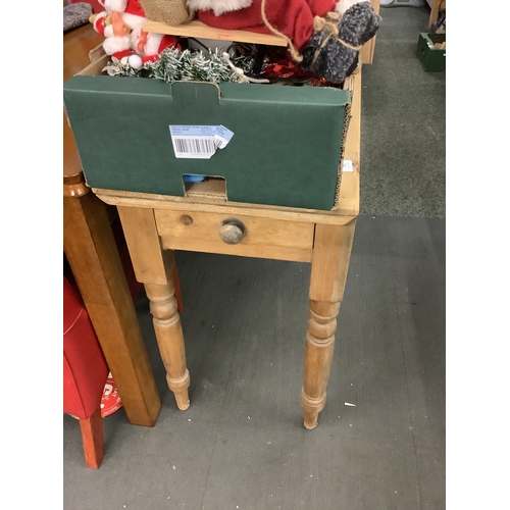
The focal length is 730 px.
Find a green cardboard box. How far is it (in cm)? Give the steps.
Position in the image: (203, 120)
Opposite edges: (70, 124), (342, 151)
Size in pixels = √((342 - 70)² + (151 - 124)²) = 273 px
Real size ≈ 49.7 cm
Depth = focal length · real size / size in pixels = 730 · 49.7 / 273 = 132.9 cm
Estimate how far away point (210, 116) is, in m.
1.302
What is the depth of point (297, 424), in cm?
195.2
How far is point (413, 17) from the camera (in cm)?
484.4
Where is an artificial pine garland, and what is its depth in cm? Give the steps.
Position in the image: (180, 67)
Opposite edges: (104, 67), (249, 65)
Size in pixels = √((249 - 104)² + (67 - 65)²) = 145 px
Real size ≈ 26.6 cm
Depth = focal length · real size / size in pixels = 730 · 26.6 / 145 = 133.9 cm
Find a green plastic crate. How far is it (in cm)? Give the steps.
Position in the image: (431, 51)
Opposite edges: (427, 34), (436, 70)
Size in pixels = √((436 - 427)² + (70 - 34)²) = 37 px
Real size ≈ 20.1 cm
Depth = focal length · real size / size in pixels = 730 · 20.1 / 37 = 396.6 cm
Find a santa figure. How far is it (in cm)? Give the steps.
Position in the image: (149, 46)
Opposite edges: (128, 59), (175, 37)
Size in pixels = √((175 - 128)² + (59 - 37)²) = 52 px
Real size ≈ 10.4 cm
Depth = focal length · real size / size in pixels = 730 · 10.4 / 52 = 146.0 cm
